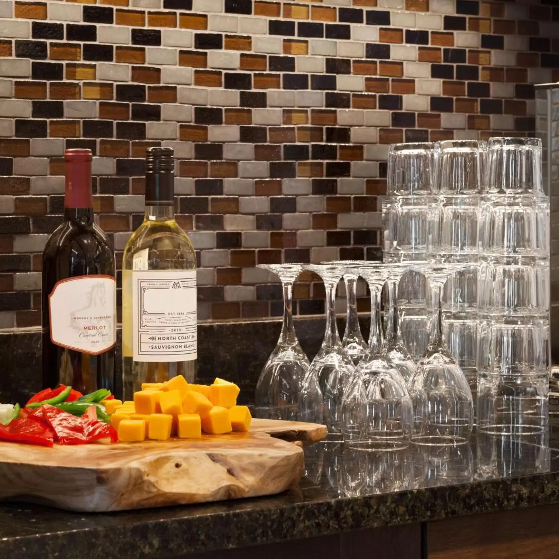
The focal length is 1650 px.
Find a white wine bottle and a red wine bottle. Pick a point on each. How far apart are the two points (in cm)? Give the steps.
White wine bottle: at (157, 288), depth ≈ 167.3 cm
Red wine bottle: at (79, 290), depth ≈ 166.3 cm
Offset in the image plane ≈ 7.8 cm
Depth offset = 167.3 - 166.3 = 1.0 cm
Straight-line distance = √(offset in the image plane² + depth offset²) = √(7.8² + 1.0²) = 7.9 cm
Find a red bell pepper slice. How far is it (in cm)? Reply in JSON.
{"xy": [18, 431], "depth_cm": 148.2}
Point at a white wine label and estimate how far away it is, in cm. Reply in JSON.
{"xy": [165, 315], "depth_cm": 167.1}
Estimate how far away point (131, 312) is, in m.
1.697
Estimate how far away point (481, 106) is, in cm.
227.0
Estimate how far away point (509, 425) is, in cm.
175.0
